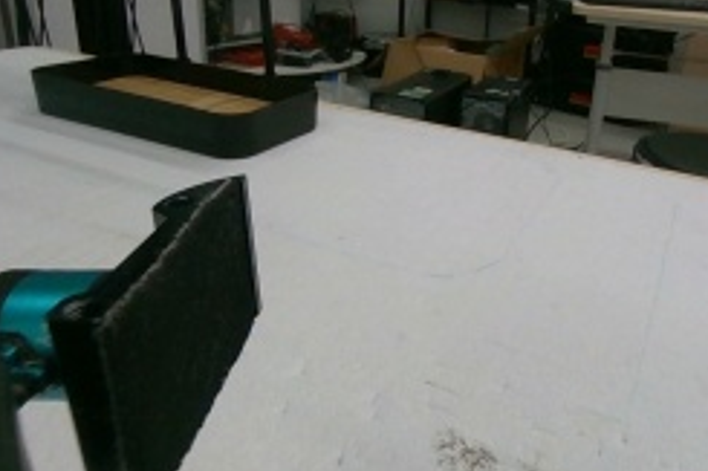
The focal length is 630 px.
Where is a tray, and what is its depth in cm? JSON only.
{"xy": [197, 119], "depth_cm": 39.2}
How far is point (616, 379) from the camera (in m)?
0.22
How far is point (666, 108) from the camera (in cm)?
188.5
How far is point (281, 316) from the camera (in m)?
0.24
